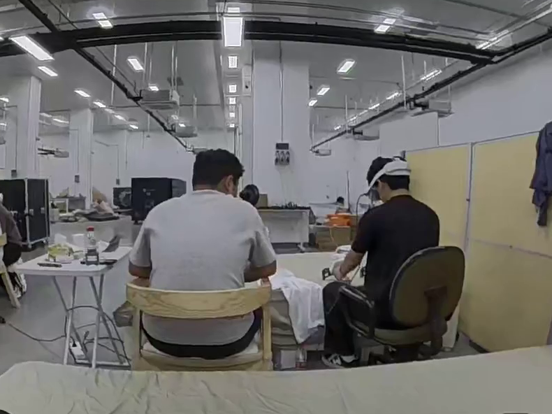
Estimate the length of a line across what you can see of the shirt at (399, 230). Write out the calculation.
Physical span ≈ 43.0 cm
Endpoints: (365, 272), (422, 203)
Span in pixels = √((422 − 365)² + (272 − 203)²) = 89 px
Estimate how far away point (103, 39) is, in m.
6.001
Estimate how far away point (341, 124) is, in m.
7.802
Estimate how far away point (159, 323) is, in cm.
134.7
